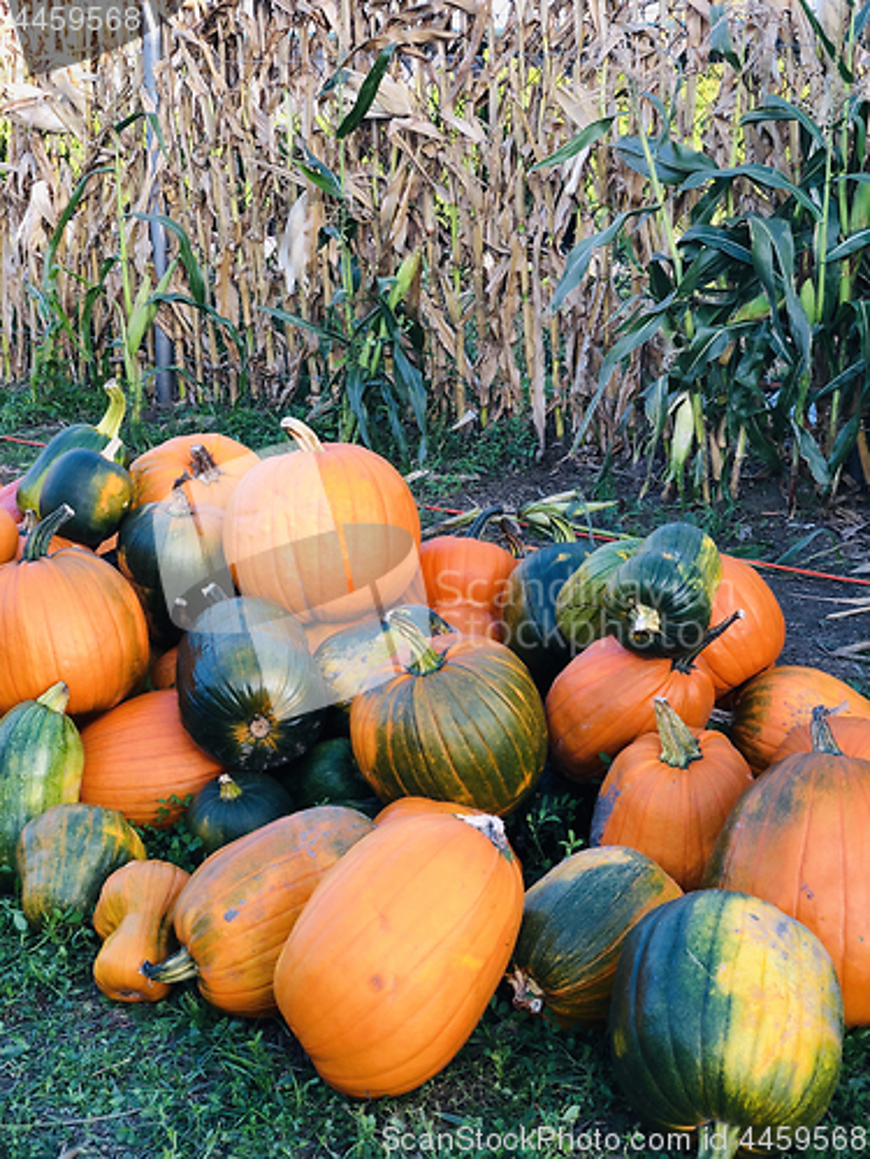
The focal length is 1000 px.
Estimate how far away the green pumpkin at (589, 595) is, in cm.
314.5
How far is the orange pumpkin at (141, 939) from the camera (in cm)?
235.0
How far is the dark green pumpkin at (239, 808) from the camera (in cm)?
273.0
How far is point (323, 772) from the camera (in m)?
2.93
